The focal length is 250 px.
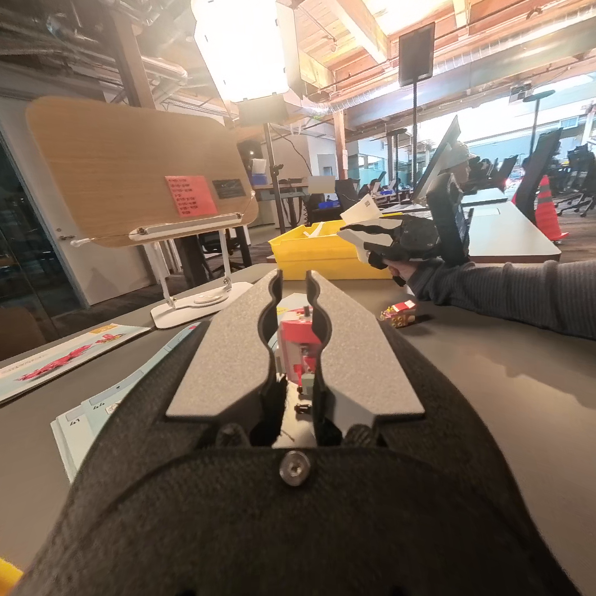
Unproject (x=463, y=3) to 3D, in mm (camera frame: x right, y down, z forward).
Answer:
(2374, -4212, 3578)

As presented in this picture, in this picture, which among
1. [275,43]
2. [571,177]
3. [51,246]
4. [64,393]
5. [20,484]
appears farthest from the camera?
[571,177]

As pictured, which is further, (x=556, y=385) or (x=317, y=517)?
(x=556, y=385)

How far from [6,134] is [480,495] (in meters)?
4.471

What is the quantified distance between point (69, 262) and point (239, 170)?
12.325 ft

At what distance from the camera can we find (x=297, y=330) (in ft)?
0.616

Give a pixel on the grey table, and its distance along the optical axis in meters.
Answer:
(483, 403), 0.200 meters

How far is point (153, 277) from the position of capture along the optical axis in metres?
4.028

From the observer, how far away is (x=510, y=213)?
3.289ft

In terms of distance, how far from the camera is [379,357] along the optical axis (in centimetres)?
8.0

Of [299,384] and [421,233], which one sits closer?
[299,384]

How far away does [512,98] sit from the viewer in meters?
4.755

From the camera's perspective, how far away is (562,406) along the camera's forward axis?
0.616 feet

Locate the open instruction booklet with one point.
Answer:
(106, 409)

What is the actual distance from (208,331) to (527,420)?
0.760 ft

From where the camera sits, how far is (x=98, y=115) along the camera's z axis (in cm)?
40.9

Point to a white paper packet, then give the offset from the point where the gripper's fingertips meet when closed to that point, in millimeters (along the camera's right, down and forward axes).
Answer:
(359, 209), offset (156, -209, 483)

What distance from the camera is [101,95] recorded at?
322.0 centimetres

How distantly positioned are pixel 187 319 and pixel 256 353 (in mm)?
420

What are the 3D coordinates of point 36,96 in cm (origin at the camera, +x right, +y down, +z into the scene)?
(-290.3, -224.1, 277.5)
